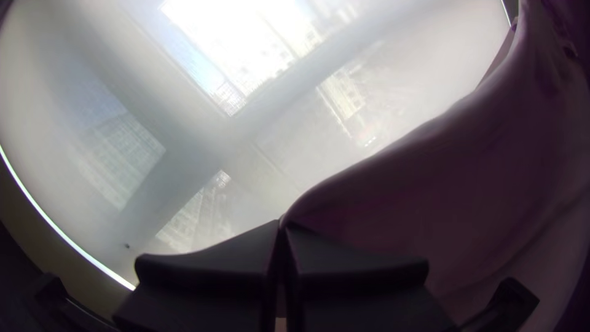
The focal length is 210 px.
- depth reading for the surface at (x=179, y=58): 29.4 cm
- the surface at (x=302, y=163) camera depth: 41.5 cm
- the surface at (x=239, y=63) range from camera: 31.9 cm
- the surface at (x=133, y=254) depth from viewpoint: 43.9 cm
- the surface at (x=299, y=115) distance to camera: 37.7 cm
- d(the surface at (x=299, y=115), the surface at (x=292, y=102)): 2.6 cm
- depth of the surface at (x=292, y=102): 36.5 cm
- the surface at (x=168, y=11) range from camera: 25.0 cm
